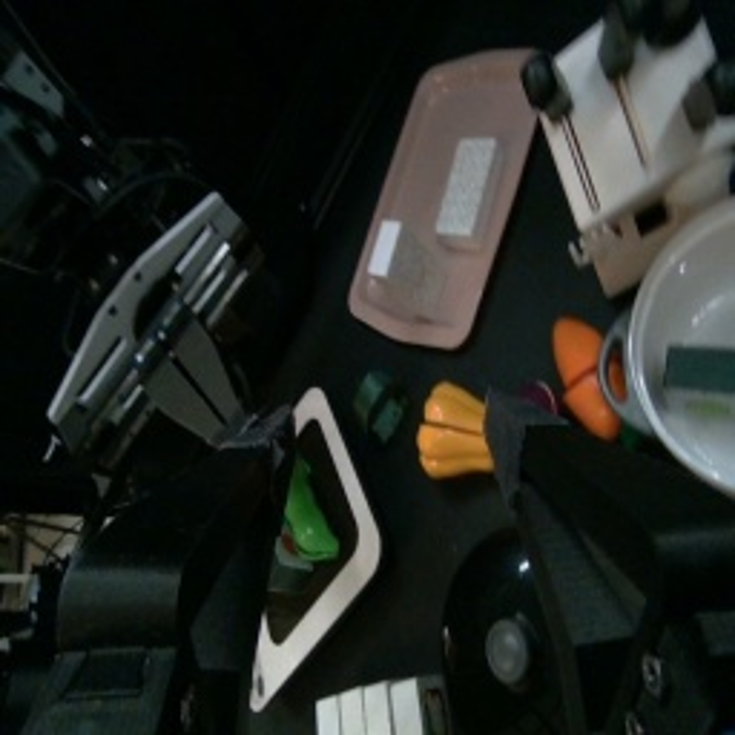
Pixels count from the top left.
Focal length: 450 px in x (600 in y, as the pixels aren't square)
What's the distance from my viewpoint to the point at (501,150)?
(1) 0.047m
(2) 0.397m
(3) 0.096m
(4) 0.195m
2

How much farther from the camera is the point at (15,199) than the point at (618,653)?
(1) 0.039m
(2) 0.058m
(3) 0.127m
(4) 0.086m
3

Along the optical axis, what's the offset from the point at (343,595) to the point at (302,420)?
(1) 0.183m
(2) 0.085m
2

Give me the depth of the point at (437,211).
(1) 0.613m
(2) 0.436m
2

What's the depth of the point at (455,219) in this frame?
(1) 0.184m
(2) 0.389m
(3) 0.126m
(4) 0.268m
2

